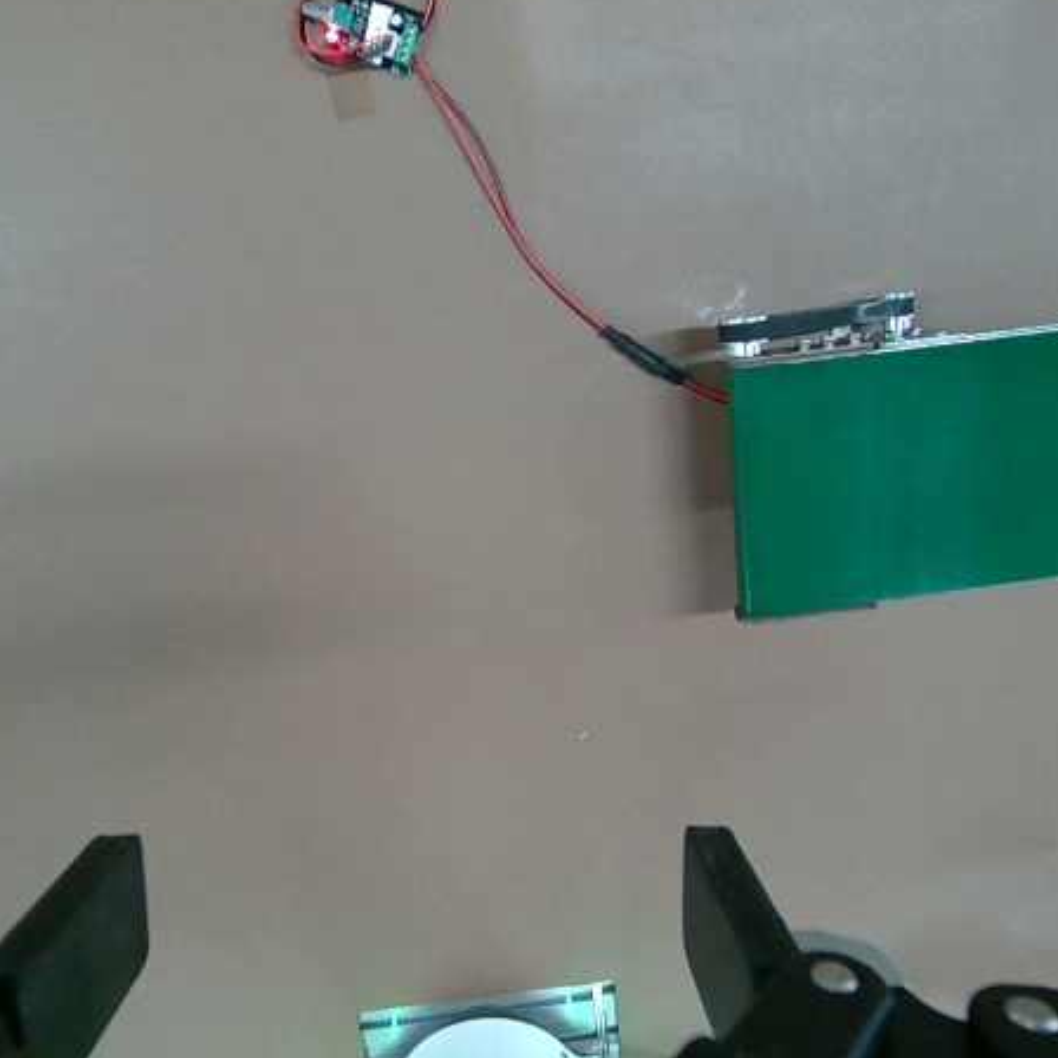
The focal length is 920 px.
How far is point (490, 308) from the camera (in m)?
0.559
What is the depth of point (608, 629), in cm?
61.7
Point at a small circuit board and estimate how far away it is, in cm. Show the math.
Pixel: (383, 29)
Opposite edges: (328, 13), (416, 46)
Apparent span = sqrt((416 - 328)^2 + (46 - 13)^2) = 94 px
Actual span ≈ 5.2 cm
Distance from the camera = focal length * actual span / apparent span = 920 * 5.2 / 94 = 50.9 cm
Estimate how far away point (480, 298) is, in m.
0.557
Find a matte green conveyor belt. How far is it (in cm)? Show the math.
Pixel: (919, 466)
Opposite edges: (967, 335), (996, 581)
Apparent span = sqrt((996 - 967)^2 + (581 - 335)^2) = 248 px
Actual span ≈ 14.7 cm
Distance from the camera = focal length * actual span / apparent span = 920 * 14.7 / 248 = 54.5 cm
